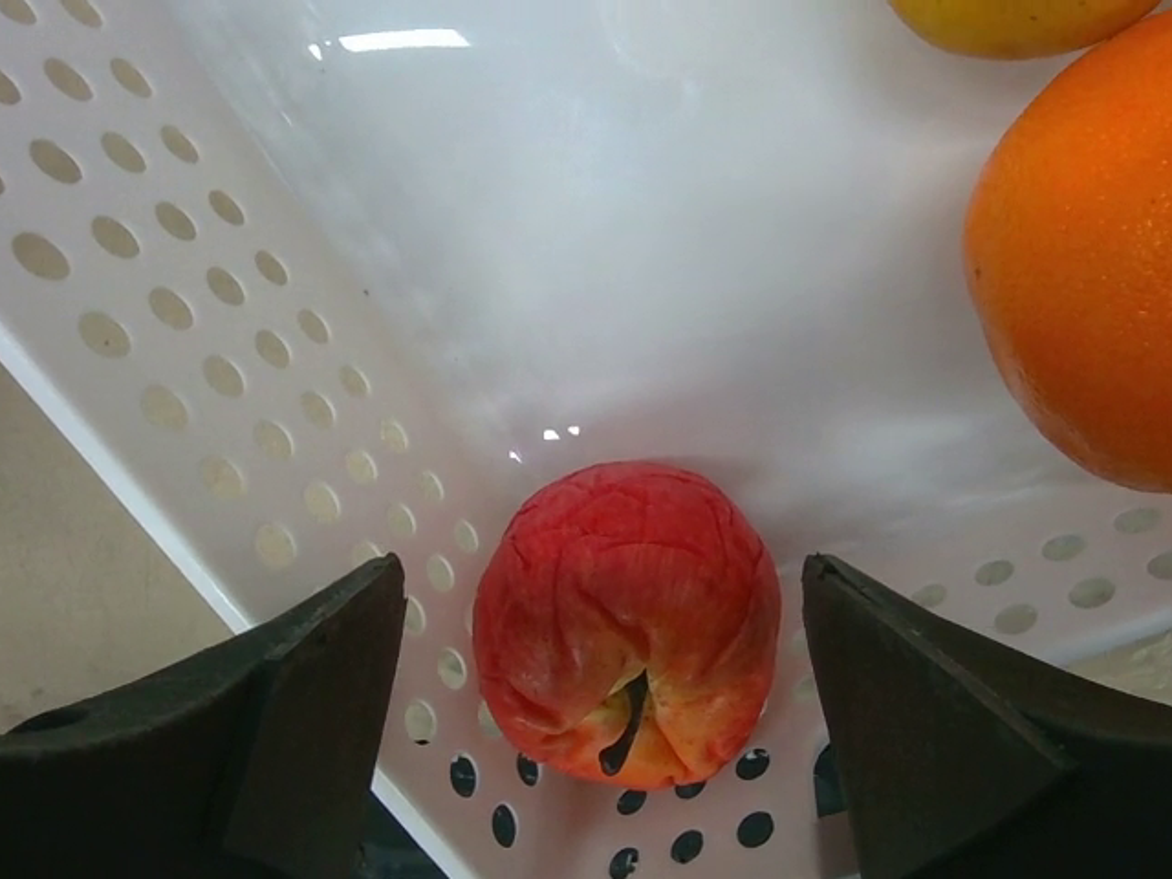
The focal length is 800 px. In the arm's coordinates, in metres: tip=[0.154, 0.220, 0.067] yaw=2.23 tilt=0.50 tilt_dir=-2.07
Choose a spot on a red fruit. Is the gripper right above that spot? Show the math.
Red fruit: at (629, 599)
Where the gripper would land: (603, 591)
Error right in the picture ≈ 0.006 m
Error up in the picture ≈ 0.003 m
Picture right, in the arm's axes = (cos(yaw), sin(yaw)) = (cos(2.23), sin(2.23)) = (-0.612, 0.790)
Picture up, in the arm's axes = (-sin(yaw), cos(yaw)) = (-0.790, -0.612)
Move = error right × picture right + error up × picture up = 0.006 × (-0.612, 0.790) + 0.003 × (-0.790, -0.612) = (-0.006, 0.003) m
New position = tip + move = (0.154, 0.220) + (-0.006, 0.003) = (0.148, 0.223) m
Distance to move = √((-0.006)² + 0.003²) = 0.007 m
Lined up (within 0.02 m)? 0.007 < 0.02, so yes
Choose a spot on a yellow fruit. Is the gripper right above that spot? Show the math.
Yellow fruit: at (1053, 35)
Where the gripper would land: (603, 591)
Error right in the picture ≈ 0.065 m
Error up in the picture ≈ 0.094 m
Picture right, in the arm's axes = (cos(yaw), sin(yaw)) = (cos(2.23), sin(2.23)) = (-0.612, 0.790)
Picture up, in the arm's axes = (-sin(yaw), cos(yaw)) = (-0.790, -0.612)
Move = error right × picture right + error up × picture up = 0.065 × (-0.612, 0.790) + 0.094 × (-0.790, -0.612) = (-0.114, -0.006) m
New position = tip + move = (0.154, 0.220) + (-0.114, -0.006) = (0.040, 0.214) m
Distance to move = √((-0.114)² + (-0.006)²) = 0.114 m
Lined up (within 0.02 m)? 0.114 ≥ 0.02, so no
